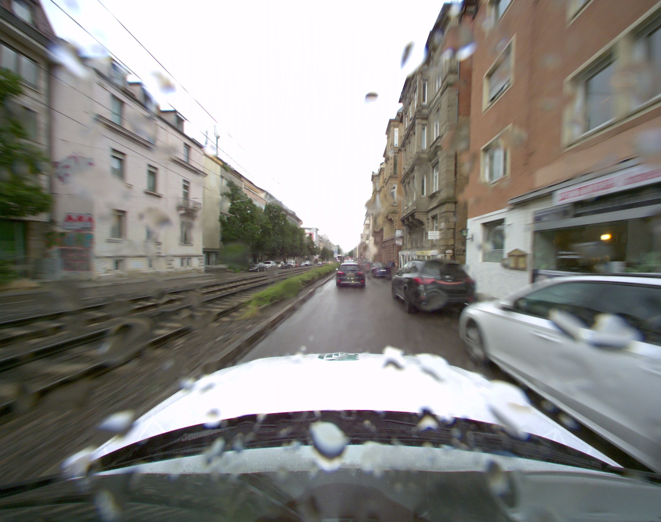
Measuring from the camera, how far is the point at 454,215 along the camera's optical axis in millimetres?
15176

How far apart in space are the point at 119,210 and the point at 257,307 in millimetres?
19052

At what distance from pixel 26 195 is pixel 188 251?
1527cm

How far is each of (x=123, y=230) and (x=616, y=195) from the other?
26.2 meters

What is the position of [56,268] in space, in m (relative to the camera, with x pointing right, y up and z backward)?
(-18.55, -0.56, -16.49)

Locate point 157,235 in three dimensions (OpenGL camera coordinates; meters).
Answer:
(-15.90, 2.12, -22.13)

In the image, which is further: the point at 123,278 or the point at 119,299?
the point at 123,278

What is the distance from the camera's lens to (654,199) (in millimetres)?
4710

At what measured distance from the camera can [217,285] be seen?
1564 centimetres

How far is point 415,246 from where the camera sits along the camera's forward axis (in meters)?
21.8

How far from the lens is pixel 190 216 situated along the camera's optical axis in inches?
1035

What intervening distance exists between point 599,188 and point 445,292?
3.96 meters

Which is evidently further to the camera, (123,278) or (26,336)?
(123,278)

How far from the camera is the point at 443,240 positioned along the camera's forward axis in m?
15.3

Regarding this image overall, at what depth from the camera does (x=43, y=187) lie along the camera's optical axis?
39.3ft

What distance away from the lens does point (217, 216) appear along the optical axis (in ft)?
124

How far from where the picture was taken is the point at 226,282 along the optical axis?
17.3 meters

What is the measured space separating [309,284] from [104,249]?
50.4ft

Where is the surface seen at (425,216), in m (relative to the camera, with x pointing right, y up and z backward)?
(6.80, 3.24, -18.60)

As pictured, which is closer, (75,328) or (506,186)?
(75,328)

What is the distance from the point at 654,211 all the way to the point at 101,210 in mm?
25511

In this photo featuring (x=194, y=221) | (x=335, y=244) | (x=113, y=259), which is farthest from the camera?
(x=335, y=244)

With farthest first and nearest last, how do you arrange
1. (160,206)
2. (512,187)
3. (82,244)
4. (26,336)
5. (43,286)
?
(160,206)
(82,244)
(43,286)
(512,187)
(26,336)
